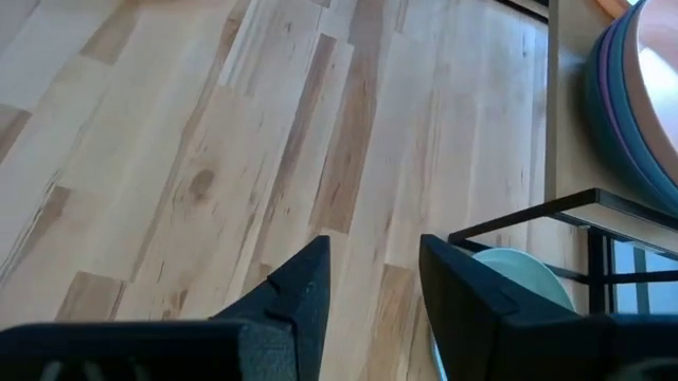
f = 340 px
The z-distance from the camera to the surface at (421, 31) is 46 cm.
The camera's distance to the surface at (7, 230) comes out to 28 cm.
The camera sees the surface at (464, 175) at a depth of 42 cm.
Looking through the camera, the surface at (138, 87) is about 34 cm away.
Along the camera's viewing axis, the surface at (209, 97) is 36 cm out.
